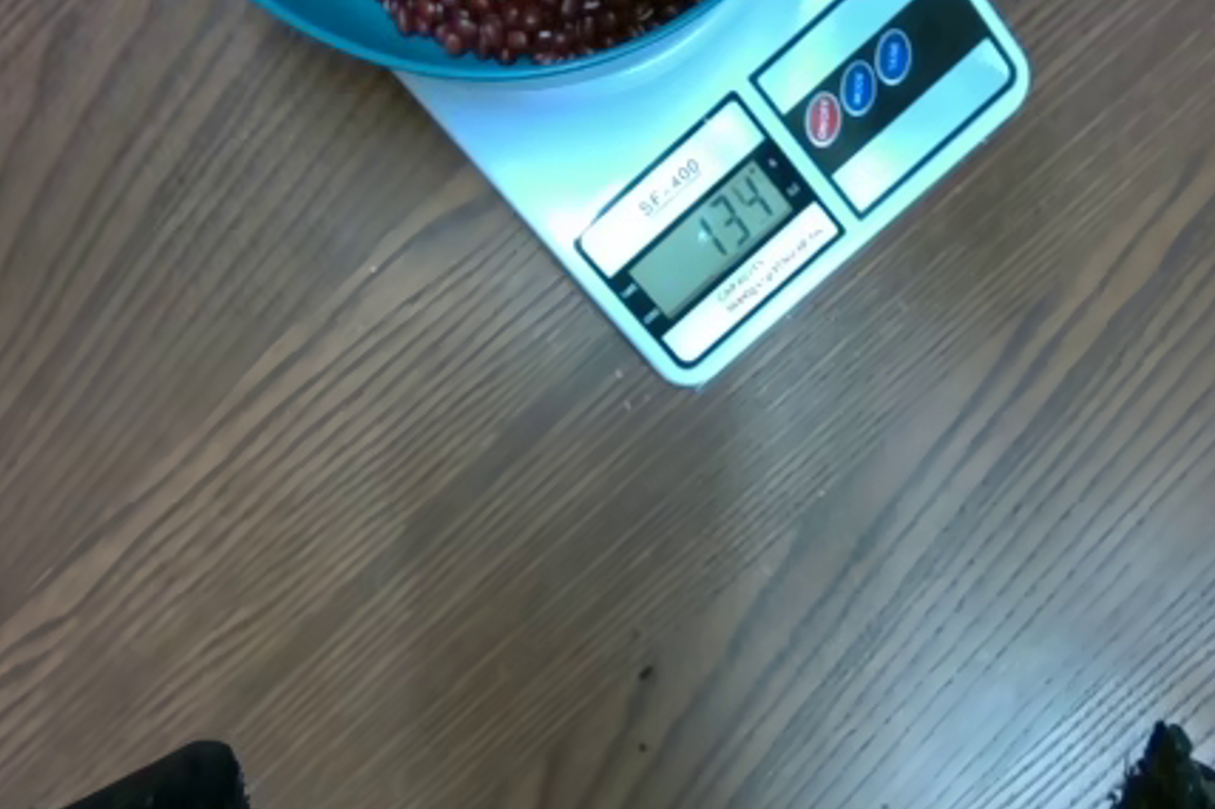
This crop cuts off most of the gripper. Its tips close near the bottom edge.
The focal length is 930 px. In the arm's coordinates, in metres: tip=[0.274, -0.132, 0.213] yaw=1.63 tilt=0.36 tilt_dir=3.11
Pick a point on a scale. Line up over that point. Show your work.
Scale: pixel (713, 160)
Where the gripper would land: (676, 505)
Error right in the picture ~ 0.011 m
Error up in the picture ~ 0.111 m
Picture right, in the arm's axes = (cos(yaw), sin(yaw)) = (cos(1.63), sin(1.63)) = (-0.059, 0.998)
Picture up, in the arm's axes = (-sin(yaw), cos(yaw)) = (-0.998, -0.059)
Move = error right * picture right + error up * picture up = 0.011 * (-0.059, 0.998) + 0.111 * (-0.998, -0.059) = (-0.111, 0.004) m
Target = tip + move = (0.274, -0.132) + (-0.111, 0.004) = (0.163, -0.128) m
Distance to move = sqrt((-0.111)**2 + 0.004**2) = 0.111 m
Lined up before the move (within 0.02 m)? 0.111 >= 0.02, so no
